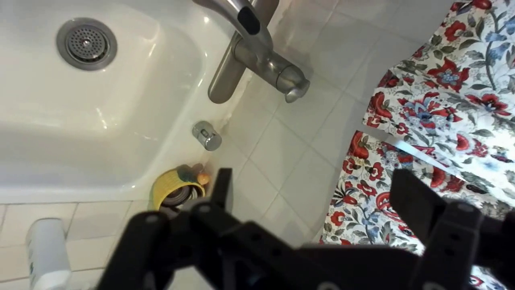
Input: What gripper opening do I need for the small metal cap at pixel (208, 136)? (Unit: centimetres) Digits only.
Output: 4.3
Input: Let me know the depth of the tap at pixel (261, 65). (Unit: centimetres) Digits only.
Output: 51.1
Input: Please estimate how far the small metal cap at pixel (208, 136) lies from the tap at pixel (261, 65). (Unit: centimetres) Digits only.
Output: 20.0
